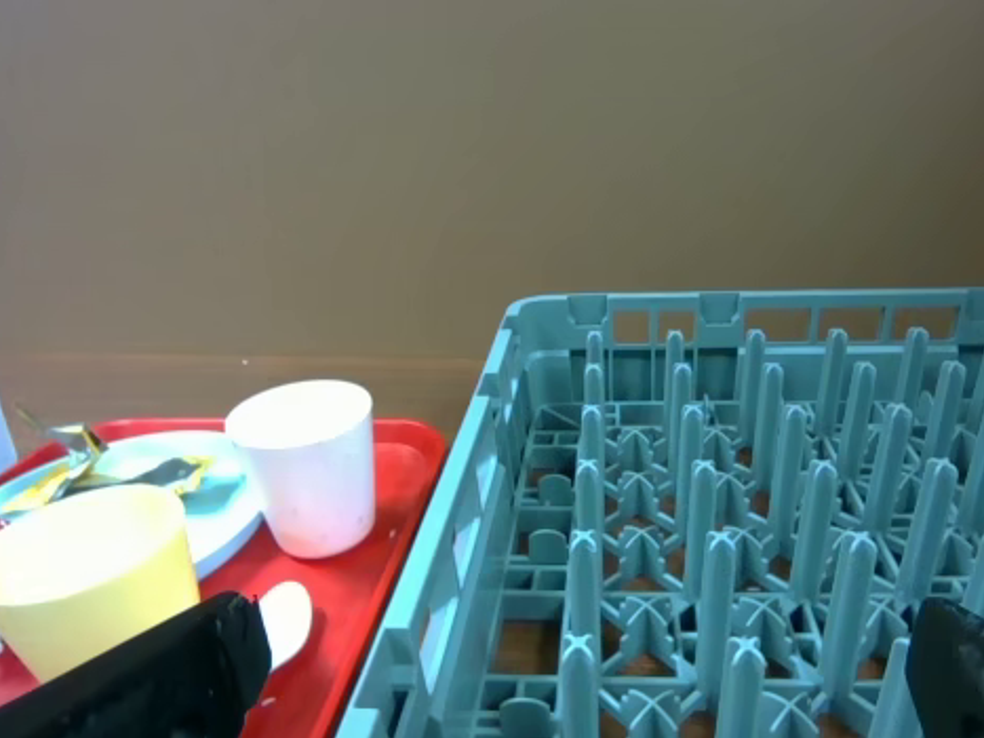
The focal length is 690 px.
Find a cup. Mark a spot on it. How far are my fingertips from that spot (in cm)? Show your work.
Where the fingertips would meet: at (580, 628), depth ≈ 9.5 cm
Cup: at (300, 429), depth ≈ 37.1 cm
Ahead = object depth - fingertip depth = 37.1 - 9.5 = 27.6 cm
Right of the fingertips ≈ -15.3 cm
Down from the fingertips ≈ -0.7 cm
Distance = sqrt(ahead^2 + right^2 + down^2) = sqrt(27.6^2 + (-15.3)^2 + (-0.7)^2) = 31.6 cm
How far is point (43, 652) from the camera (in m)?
0.25
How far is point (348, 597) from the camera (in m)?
0.36
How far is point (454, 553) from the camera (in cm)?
25.0
